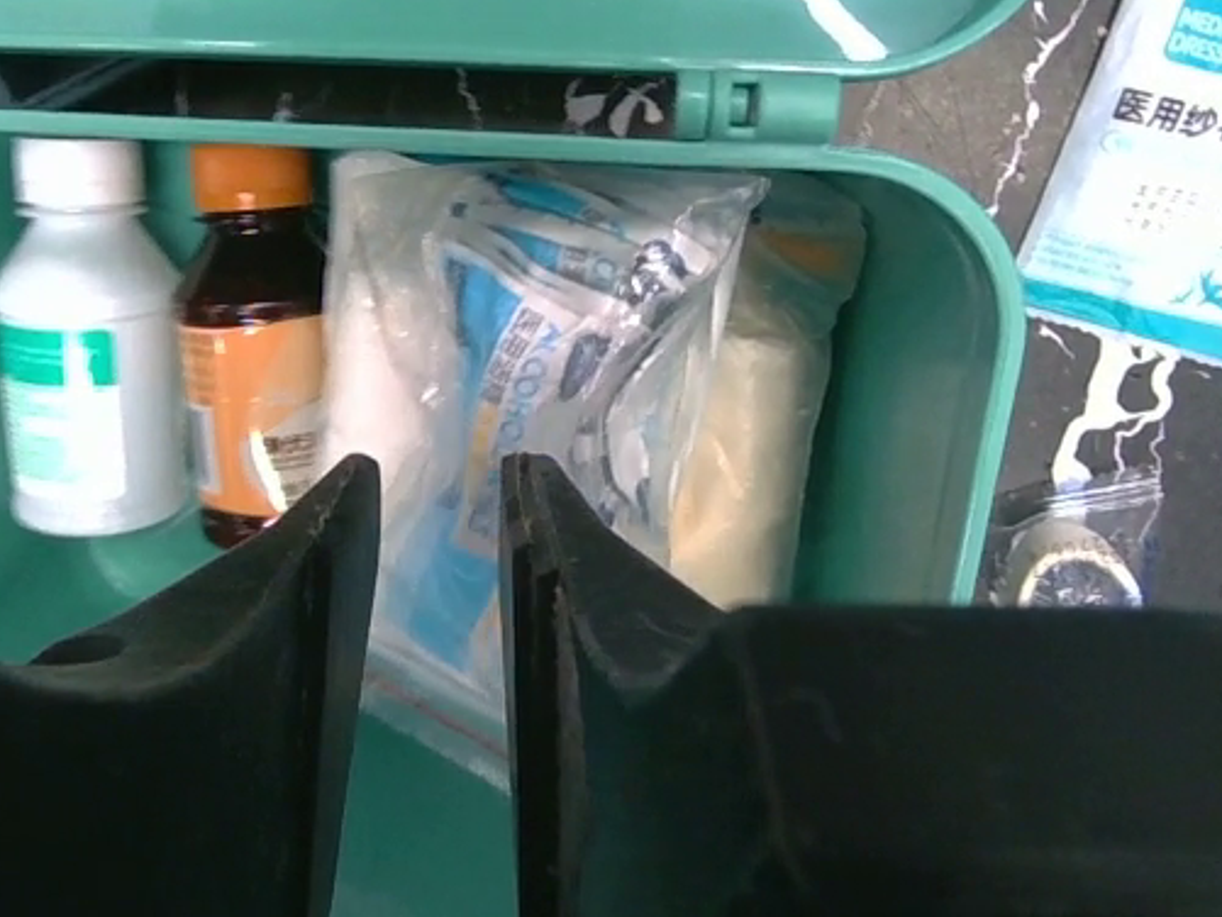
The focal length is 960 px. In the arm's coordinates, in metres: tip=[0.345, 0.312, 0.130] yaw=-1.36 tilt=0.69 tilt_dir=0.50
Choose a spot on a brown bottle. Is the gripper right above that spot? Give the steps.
Brown bottle: pixel (252, 342)
Spot straight below the gripper: (471, 427)
Gap right in the picture: about -0.060 m
Gap up in the picture: about 0.005 m
Picture right, in the arm's axes = (cos(yaw), sin(yaw)) = (cos(-1.36), sin(-1.36)) = (0.209, -0.978)
Picture up, in the arm's axes = (-sin(yaw), cos(yaw)) = (0.978, 0.209)
Move = gap right * picture right + gap up * picture up = -0.060 * (0.209, -0.978) + 0.005 * (0.978, 0.209) = (-0.008, 0.060) m
Target = tip + move = (0.345, 0.312) + (-0.008, 0.060) = (0.337, 0.372) m
Length of the move = sqrt((-0.008)^2 + 0.060^2) = 0.061 m
Lined up (within 0.02 m)? 0.061 >= 0.02, so no
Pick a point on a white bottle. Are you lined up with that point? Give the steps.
White bottle: pixel (84, 291)
Spot straight below the gripper: (471, 427)
Gap right in the picture: about -0.103 m
Gap up in the picture: about 0.015 m
Picture right, in the arm's axes = (cos(yaw), sin(yaw)) = (cos(-1.36), sin(-1.36)) = (0.209, -0.978)
Picture up, in the arm's axes = (-sin(yaw), cos(yaw)) = (0.978, 0.209)
Move = gap right * picture right + gap up * picture up = -0.103 * (0.209, -0.978) + 0.015 * (0.978, 0.209) = (-0.007, 0.104) m
Target = tip + move = (0.345, 0.312) + (-0.007, 0.104) = (0.338, 0.416) m
Length of the move = sqrt((-0.007)^2 + 0.104^2) = 0.104 m
Lined up (within 0.02 m)? 0.104 >= 0.02, so no
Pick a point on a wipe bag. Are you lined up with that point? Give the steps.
Wipe bag: pixel (518, 306)
Spot straight below the gripper: (471, 427)
Gap right in the picture: about 0.009 m
Gap up in the picture: about 0.024 m
Picture right, in the arm's axes = (cos(yaw), sin(yaw)) = (cos(-1.36), sin(-1.36)) = (0.209, -0.978)
Picture up, in the arm's axes = (-sin(yaw), cos(yaw)) = (0.978, 0.209)
Move = gap right * picture right + gap up * picture up = 0.009 * (0.209, -0.978) + 0.024 * (0.978, 0.209) = (0.025, -0.004) m
Target = tip + move = (0.345, 0.312) + (0.025, -0.004) = (0.370, 0.308) m
Length of the move = sqrt(0.025^2 + (-0.004)^2) = 0.025 m
Lined up (within 0.02 m)? 0.025 >= 0.02, so no
